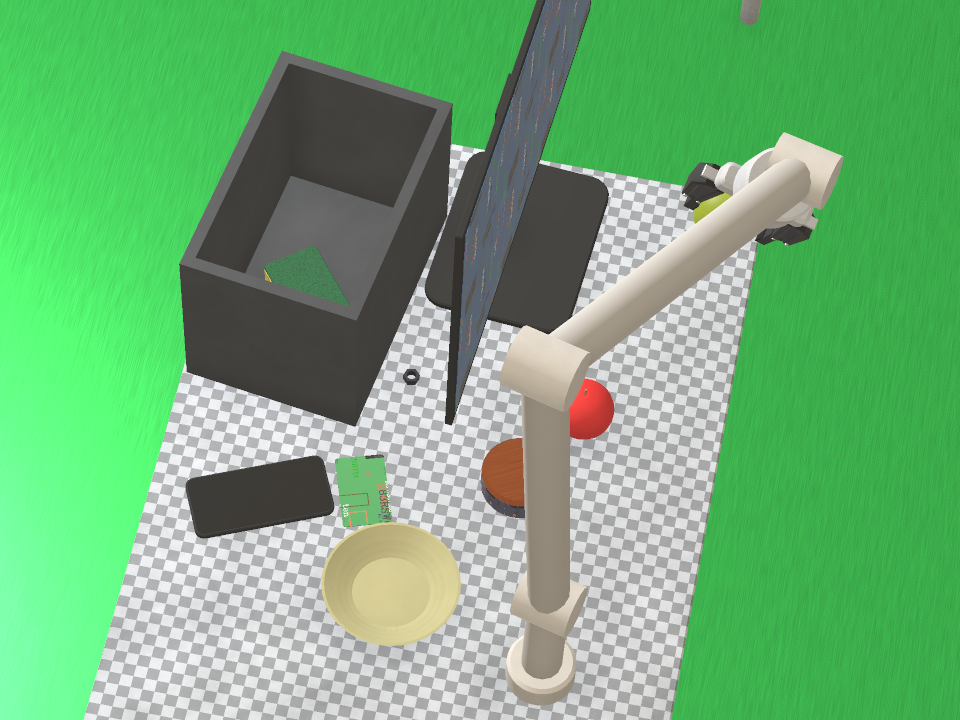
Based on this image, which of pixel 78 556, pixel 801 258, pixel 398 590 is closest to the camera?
pixel 398 590

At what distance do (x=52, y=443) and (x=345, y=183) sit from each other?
1012mm

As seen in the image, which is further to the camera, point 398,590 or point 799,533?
point 799,533

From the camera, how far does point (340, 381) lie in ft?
12.092

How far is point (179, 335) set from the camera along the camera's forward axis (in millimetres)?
4853

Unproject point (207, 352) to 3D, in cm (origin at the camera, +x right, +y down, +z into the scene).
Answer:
(-29.9, -0.8, 373.3)

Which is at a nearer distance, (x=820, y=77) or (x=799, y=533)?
(x=799, y=533)

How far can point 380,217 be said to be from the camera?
3.900m

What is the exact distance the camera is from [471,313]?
3590mm

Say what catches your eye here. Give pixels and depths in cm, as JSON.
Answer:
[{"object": "monitor", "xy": [518, 208], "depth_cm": 377.1}, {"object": "card", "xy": [363, 490], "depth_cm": 371.4}]

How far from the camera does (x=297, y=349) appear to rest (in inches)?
144.13

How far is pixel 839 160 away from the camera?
3253mm

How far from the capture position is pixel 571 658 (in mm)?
3578

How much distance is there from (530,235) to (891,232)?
1.234 metres

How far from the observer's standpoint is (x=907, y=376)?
4.862 metres

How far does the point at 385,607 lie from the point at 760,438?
1.274m

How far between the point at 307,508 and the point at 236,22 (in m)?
1.614

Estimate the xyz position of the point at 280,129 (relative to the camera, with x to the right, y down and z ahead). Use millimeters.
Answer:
(-223, -257, 3802)
